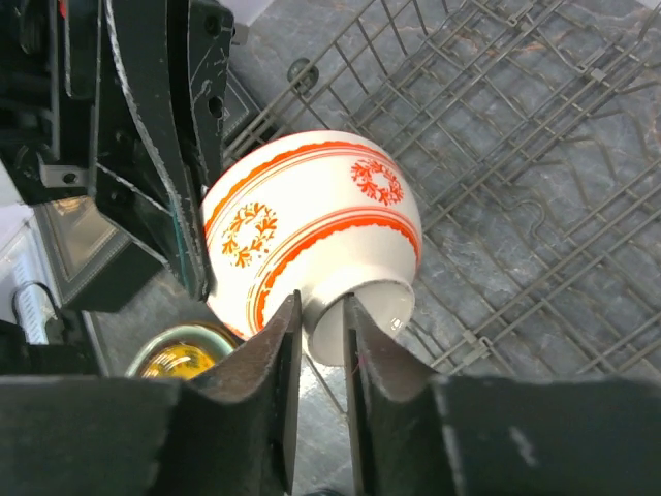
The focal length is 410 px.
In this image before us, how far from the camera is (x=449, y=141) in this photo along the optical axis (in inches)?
15.94

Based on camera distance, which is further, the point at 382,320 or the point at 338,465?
the point at 338,465

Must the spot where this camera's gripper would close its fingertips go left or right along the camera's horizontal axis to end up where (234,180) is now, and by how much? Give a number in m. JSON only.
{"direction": "left", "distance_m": 0.035}

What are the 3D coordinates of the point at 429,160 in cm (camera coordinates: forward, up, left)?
(41.0, 9.0, -10.2)

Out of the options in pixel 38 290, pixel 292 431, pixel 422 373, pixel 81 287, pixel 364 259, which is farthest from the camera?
pixel 38 290

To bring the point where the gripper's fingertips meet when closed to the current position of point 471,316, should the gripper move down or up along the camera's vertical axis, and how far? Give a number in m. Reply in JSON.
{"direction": "down", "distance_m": 0.040}

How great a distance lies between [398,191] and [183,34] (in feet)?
0.361

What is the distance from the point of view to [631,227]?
0.322m

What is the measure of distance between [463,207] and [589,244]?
0.108 metres

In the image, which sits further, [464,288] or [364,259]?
[464,288]

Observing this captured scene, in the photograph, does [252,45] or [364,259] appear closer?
[364,259]

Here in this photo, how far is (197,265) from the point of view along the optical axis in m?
0.162

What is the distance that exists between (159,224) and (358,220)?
0.303 feet

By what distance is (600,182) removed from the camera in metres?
0.339

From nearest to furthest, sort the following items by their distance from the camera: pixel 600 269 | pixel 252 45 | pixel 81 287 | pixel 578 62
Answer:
pixel 600 269 → pixel 578 62 → pixel 81 287 → pixel 252 45

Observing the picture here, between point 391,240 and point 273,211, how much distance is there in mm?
48

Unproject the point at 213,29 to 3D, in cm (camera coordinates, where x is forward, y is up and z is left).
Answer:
(17.4, 9.5, 5.0)

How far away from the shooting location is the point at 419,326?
0.374 meters

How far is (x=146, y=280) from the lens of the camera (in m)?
0.535

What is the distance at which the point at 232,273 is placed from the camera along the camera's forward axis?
15.6 centimetres

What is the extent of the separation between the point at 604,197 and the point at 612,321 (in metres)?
0.103

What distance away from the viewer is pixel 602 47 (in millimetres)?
361

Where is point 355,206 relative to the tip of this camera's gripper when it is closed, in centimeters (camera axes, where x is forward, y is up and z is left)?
(0.5, 3.7, -1.2)

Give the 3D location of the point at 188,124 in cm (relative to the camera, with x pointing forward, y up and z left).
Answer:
(17.3, 5.3, 6.0)

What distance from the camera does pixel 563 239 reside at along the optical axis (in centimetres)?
34.1

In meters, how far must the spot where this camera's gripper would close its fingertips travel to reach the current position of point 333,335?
0.014

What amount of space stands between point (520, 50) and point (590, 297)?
24.6cm
